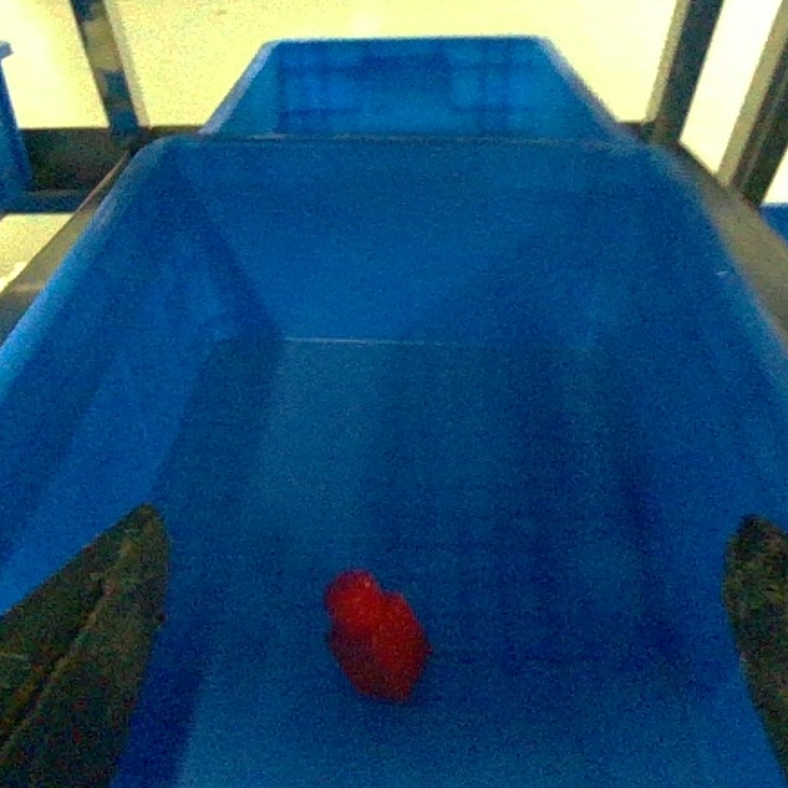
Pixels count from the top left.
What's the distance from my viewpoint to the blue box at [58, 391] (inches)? 12.6in.
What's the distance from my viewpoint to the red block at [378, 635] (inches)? 12.5in.
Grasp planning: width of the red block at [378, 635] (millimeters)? 40mm.
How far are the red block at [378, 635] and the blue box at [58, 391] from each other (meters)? 0.176m.
